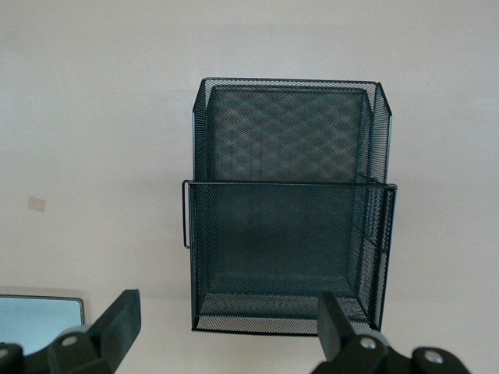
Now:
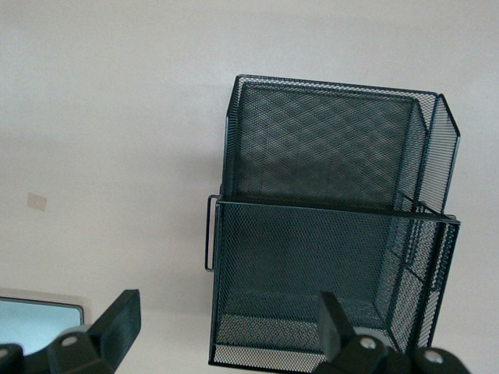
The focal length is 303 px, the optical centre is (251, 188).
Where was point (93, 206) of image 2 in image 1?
[87, 204]
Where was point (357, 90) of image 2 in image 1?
[312, 84]
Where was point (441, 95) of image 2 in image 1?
[379, 83]
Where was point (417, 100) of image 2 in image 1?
[364, 90]
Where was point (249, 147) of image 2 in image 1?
[220, 143]
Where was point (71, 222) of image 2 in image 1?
[68, 221]
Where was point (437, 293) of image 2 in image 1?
[385, 253]
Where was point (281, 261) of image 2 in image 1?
[259, 244]
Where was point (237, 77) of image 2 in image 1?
[203, 80]
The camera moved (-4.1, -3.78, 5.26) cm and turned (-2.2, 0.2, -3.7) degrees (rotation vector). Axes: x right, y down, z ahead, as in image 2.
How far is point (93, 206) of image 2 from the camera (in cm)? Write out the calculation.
Match in image 1: (87, 204)
Lens distortion: small
With the camera's turn undone = (87, 204) rotated by (2.2, -0.2, 3.7) degrees = (85, 182)
Parallax in y = 182 - 206 = -24 px
Pixels from centre = 182 - 188 = -6 px
Depth = (focal length * move down - pixels from centre * move ahead) / parallax = (303 * (-3.78) - (-6) * 5.26) / (-24) = (-1145.34 - (-31.56)) / (-24) = -1113.78 / (-24) = 46.4 cm
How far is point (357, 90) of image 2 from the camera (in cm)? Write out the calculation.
Match in image 1: (312, 84)
Lens distortion: small
With the camera's turn undone = (312, 84) rotated by (2.2, -0.2, 3.7) degrees = (319, 75)
Parallax in x = 319 - 357 = -38 px
Pixels from centre = 319 - 251 = 68 px
Depth = (focal length * move right - pixels from centre * move ahead) / parallax = (303 * (-4.1) - 68 * 5.26) / (-38) = (-1242.3 - 357.68) / (-38) = -1599.98 / (-38) = 42.1 cm
